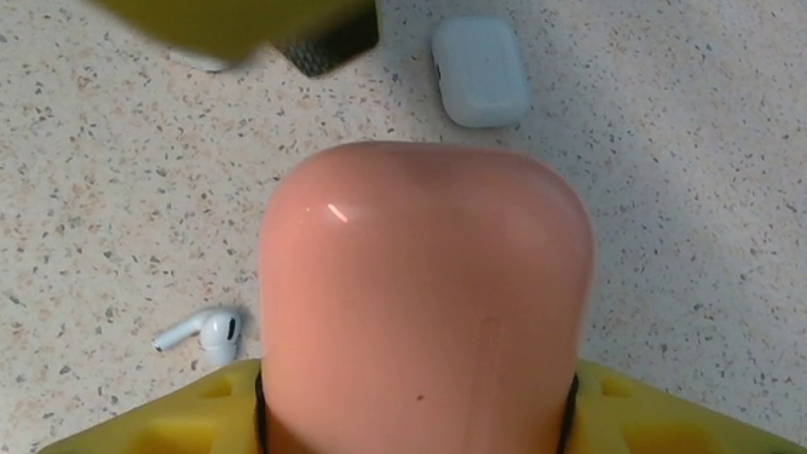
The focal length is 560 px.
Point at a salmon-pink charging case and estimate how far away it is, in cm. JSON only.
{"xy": [427, 269], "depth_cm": 6.5}
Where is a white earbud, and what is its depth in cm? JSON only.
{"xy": [217, 324], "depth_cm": 21.9}
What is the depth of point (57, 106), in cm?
23.7
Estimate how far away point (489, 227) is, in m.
0.065
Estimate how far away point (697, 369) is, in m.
0.275
